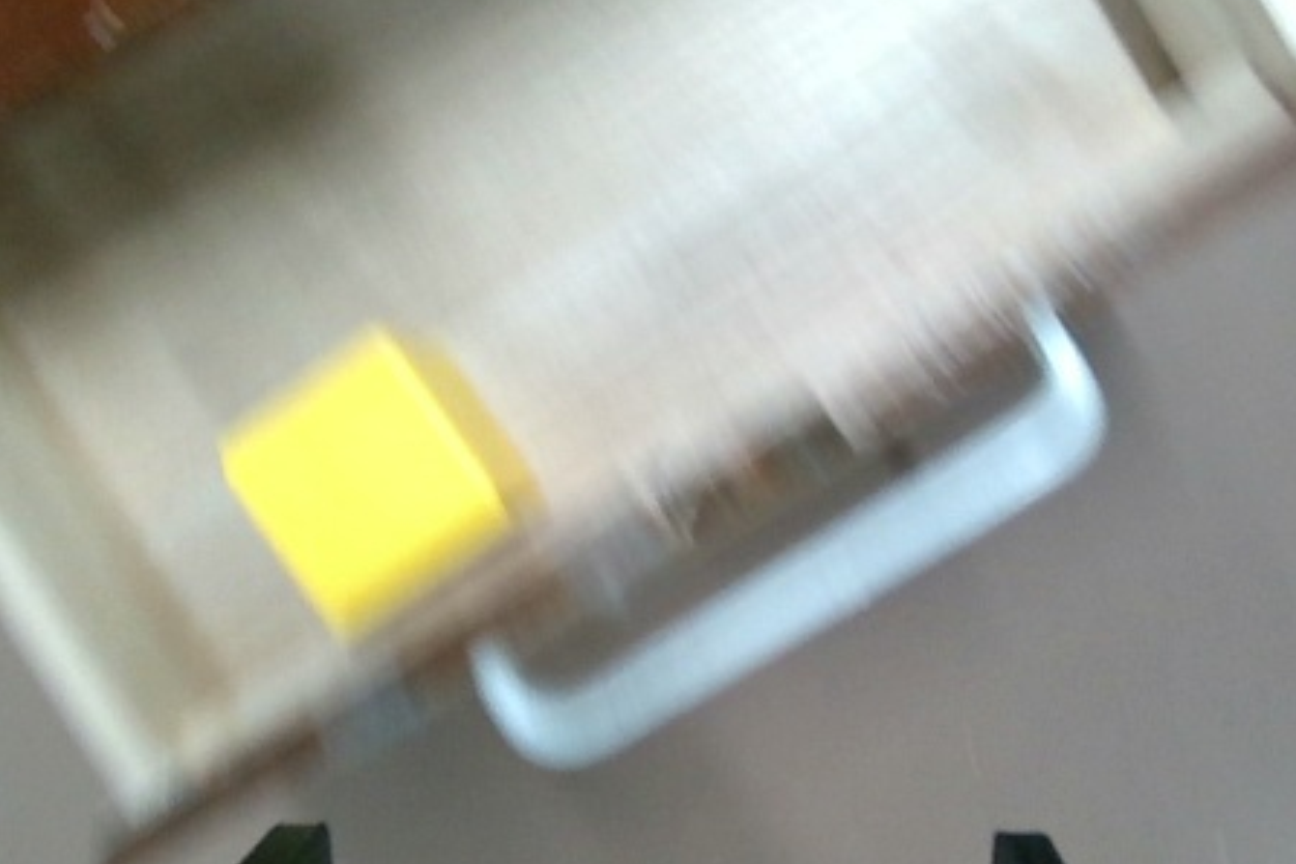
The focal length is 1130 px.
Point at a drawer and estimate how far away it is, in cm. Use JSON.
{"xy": [717, 97], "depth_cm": 30.4}
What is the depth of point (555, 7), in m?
0.30
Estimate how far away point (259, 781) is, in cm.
26.5
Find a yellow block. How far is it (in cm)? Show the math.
Pixel: (375, 474)
Endpoints: (273, 549), (480, 401)
Size in the image = √((480 − 273)² + (549 − 401)²) = 254 px
Actual size ≈ 6.2 cm
Depth = focal length × actual size / size in the image = 1130 × 6.2 / 254 = 27.6 cm
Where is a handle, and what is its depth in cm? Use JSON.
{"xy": [1033, 447], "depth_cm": 37.9}
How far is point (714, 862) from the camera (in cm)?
42.8
